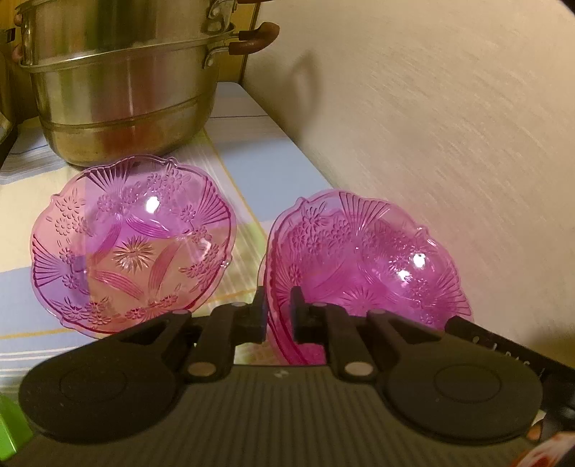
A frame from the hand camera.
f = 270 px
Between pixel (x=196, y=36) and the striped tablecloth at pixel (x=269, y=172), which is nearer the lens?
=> Pixel (x=196, y=36).
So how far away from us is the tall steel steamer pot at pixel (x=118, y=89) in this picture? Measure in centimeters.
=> Roughly 19.3 cm.
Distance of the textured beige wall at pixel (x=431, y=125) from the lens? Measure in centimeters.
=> Roughly 21.0 cm.
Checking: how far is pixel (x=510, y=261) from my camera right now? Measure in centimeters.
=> Roughly 16.6 cm.
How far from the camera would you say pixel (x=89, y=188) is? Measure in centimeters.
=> Roughly 21.3 cm.
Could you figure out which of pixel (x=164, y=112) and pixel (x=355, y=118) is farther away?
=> Pixel (x=355, y=118).
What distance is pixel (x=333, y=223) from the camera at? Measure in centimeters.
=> Roughly 21.4 cm.
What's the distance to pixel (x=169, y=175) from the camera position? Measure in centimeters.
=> Roughly 24.4 cm.
